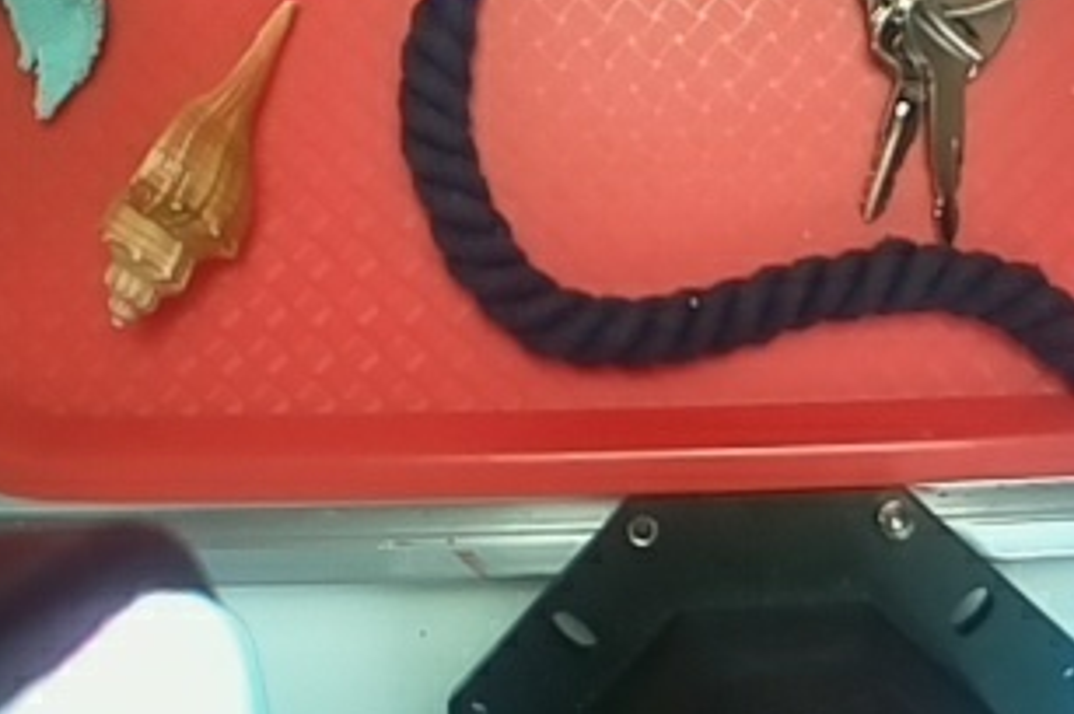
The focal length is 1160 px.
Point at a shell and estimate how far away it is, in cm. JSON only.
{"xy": [197, 180], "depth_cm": 25.8}
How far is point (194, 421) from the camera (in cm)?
27.9
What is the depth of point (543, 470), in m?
0.270
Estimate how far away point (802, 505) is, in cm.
27.1
